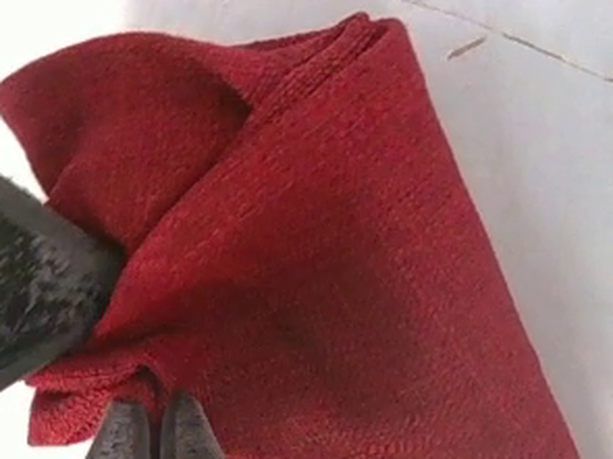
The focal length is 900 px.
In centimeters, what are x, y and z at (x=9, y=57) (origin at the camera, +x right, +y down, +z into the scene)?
(-6.6, -3.8, 19.4)

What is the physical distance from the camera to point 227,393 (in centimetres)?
14.5

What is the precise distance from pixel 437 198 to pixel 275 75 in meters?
0.031

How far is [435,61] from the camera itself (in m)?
0.156

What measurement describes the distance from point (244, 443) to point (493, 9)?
0.261 feet

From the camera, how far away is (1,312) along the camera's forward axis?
12.5cm

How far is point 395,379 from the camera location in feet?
0.464

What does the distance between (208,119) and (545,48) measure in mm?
53

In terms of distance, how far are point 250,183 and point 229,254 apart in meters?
0.012

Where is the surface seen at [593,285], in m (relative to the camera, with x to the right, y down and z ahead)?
(0.044, 0.009, 0.150)

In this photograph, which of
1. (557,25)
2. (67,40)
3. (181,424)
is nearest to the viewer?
(181,424)

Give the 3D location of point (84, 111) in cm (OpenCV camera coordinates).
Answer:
(-3.6, -1.9, 14.4)

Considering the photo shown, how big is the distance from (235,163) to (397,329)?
36 mm

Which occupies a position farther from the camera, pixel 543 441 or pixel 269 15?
pixel 269 15

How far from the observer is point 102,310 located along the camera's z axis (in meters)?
0.142

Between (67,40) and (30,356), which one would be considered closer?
(30,356)

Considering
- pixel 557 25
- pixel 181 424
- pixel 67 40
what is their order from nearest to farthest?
1. pixel 181 424
2. pixel 557 25
3. pixel 67 40

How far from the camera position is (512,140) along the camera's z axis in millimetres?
152

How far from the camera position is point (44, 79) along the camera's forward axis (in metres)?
0.146

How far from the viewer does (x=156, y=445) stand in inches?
4.62

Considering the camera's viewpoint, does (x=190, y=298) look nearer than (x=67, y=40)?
Yes

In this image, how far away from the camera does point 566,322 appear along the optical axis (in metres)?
0.152

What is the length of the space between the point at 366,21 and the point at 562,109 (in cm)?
3.3
